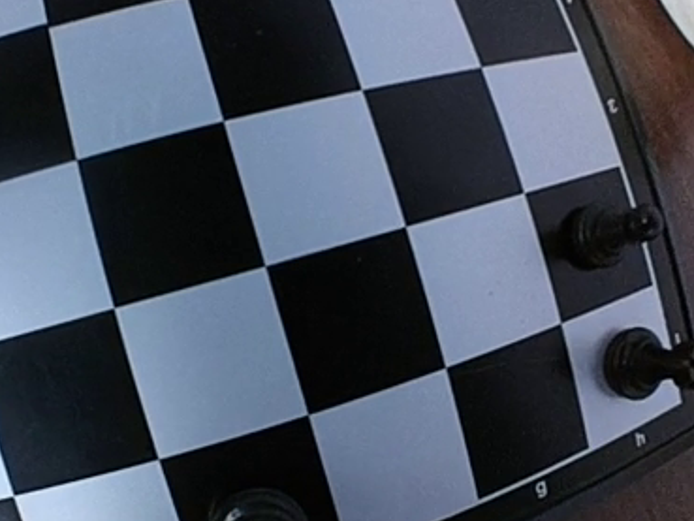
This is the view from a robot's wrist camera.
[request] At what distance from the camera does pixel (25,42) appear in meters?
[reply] 0.120 m
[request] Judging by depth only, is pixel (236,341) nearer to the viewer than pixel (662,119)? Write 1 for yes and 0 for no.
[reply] 1
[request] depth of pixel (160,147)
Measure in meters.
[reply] 0.125 m
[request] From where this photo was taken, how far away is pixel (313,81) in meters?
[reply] 0.135 m
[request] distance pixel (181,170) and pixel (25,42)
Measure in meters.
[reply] 0.046 m
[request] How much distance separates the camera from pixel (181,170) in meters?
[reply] 0.126 m
